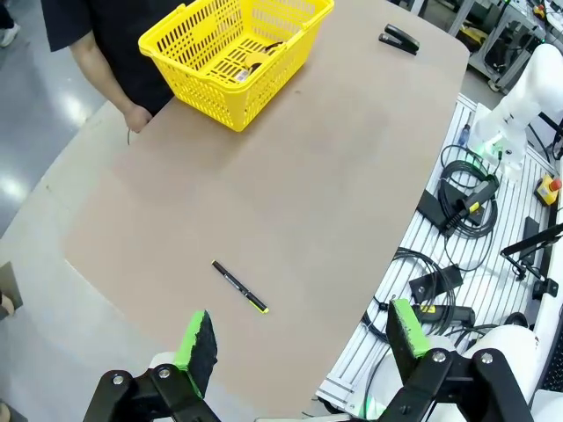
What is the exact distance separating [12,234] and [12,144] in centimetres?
69.6

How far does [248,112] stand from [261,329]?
16.21 inches

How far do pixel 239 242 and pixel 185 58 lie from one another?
1.392ft

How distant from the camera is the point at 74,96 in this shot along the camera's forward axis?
1784mm

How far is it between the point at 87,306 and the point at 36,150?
3.663 ft

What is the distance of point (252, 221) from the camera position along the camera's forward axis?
0.604 metres

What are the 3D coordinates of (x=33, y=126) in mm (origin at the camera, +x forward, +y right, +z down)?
(1691, -1715, -610)

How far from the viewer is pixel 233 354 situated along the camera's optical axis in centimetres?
52.2

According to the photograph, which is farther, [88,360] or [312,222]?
[88,360]

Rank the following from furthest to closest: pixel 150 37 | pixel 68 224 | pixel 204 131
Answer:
pixel 68 224 → pixel 204 131 → pixel 150 37

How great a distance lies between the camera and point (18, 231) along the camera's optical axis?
1.447m

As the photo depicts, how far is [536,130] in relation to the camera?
1699 mm

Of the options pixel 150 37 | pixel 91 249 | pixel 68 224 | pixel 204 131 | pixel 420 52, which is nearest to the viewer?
pixel 150 37

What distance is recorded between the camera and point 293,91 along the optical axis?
70.9 cm

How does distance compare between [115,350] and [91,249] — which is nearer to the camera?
[91,249]

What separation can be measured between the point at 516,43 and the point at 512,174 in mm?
2025

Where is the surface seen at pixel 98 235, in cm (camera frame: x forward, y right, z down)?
(57.6, -36.7, 4.4)

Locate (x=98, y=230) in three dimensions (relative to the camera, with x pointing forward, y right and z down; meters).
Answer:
(0.579, -0.369, 0.035)

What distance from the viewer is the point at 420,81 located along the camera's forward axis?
2.483ft

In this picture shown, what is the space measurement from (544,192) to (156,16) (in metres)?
1.257

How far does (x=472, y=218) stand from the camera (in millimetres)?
776

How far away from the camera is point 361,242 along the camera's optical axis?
60.2 centimetres

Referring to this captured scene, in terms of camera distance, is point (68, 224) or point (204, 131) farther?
point (68, 224)
